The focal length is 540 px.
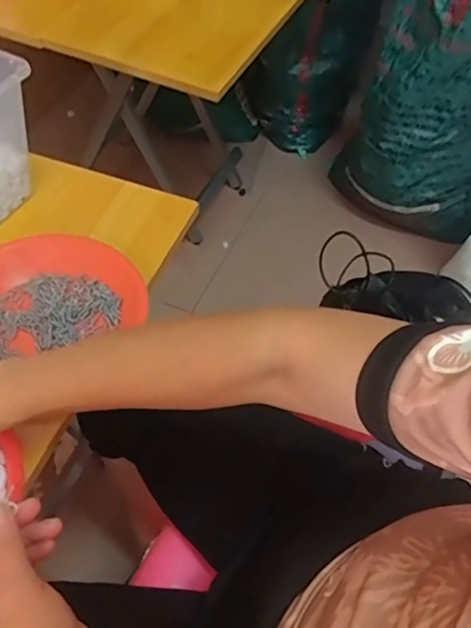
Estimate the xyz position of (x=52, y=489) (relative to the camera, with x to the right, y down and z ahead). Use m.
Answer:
(-0.327, 0.315, 0.909)

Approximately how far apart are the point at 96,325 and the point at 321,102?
109.2 cm

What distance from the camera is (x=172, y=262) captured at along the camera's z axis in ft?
3.984

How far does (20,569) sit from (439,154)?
3.638 ft

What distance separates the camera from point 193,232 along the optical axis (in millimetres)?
1284

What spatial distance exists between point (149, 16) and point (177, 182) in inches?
14.41

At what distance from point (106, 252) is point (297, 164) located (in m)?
0.953

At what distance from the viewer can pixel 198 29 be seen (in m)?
1.327

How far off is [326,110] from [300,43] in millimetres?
180

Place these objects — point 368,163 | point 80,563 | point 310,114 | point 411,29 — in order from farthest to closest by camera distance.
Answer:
1. point 310,114
2. point 368,163
3. point 411,29
4. point 80,563

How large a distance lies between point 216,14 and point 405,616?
1.282 metres

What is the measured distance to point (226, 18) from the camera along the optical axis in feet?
4.175

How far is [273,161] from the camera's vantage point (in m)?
1.417

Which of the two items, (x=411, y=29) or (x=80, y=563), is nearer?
(x=80, y=563)

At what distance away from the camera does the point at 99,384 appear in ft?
1.184

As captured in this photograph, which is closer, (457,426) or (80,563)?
(457,426)

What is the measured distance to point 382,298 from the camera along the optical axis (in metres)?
0.757

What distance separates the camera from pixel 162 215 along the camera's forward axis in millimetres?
661

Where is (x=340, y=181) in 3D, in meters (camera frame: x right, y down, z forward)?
(0.248, -0.305, 1.354)

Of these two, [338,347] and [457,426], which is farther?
[338,347]

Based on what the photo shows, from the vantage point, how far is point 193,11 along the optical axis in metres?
1.299

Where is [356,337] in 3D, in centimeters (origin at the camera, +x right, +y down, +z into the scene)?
(7.3, 1.7, 33.0)

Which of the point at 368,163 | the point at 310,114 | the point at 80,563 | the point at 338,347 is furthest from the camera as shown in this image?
the point at 310,114
